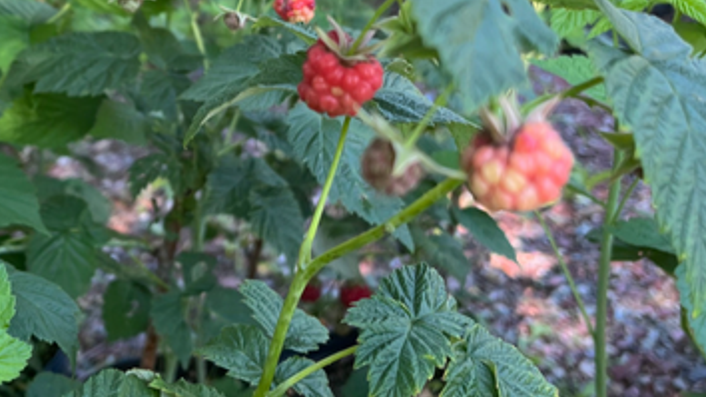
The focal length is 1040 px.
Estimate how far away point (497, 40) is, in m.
0.18
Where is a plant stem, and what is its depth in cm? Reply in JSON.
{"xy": [605, 298], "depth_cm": 40.8}
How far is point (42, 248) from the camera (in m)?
0.41
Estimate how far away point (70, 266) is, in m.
0.41
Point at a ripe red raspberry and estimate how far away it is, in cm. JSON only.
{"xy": [519, 168], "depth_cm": 18.9}
